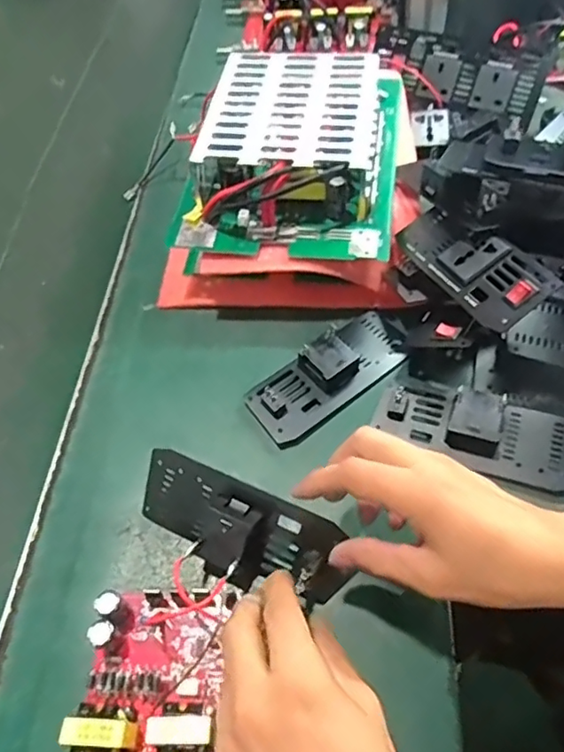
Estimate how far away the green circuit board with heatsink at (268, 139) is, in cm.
49.1
